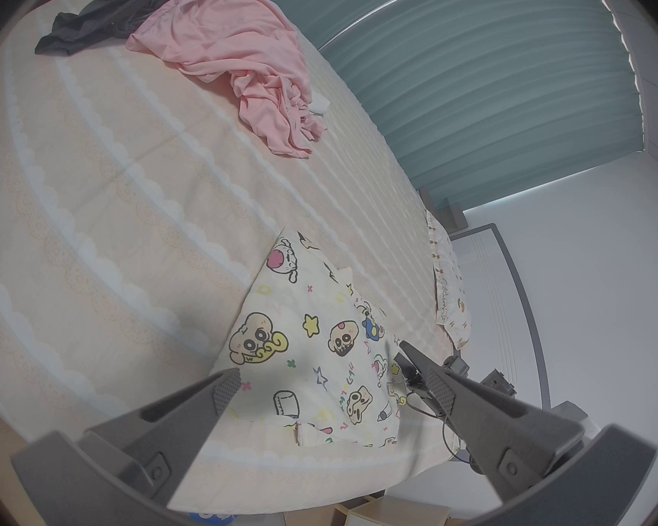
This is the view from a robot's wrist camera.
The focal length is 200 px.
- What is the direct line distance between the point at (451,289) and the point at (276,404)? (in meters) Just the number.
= 0.870
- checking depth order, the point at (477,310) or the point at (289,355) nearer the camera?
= point at (289,355)
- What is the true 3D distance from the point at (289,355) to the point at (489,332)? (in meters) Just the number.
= 1.166
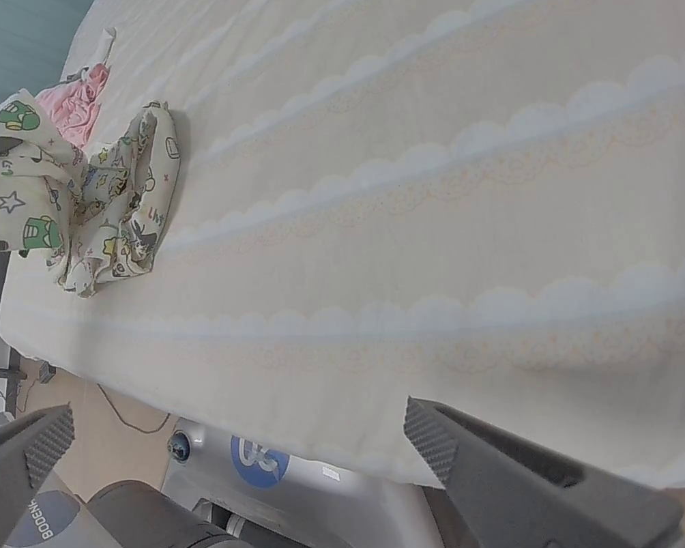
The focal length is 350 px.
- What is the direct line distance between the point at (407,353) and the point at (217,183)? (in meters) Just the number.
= 0.196
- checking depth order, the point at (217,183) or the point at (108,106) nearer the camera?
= point at (217,183)
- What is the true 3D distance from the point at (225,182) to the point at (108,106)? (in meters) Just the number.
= 0.452
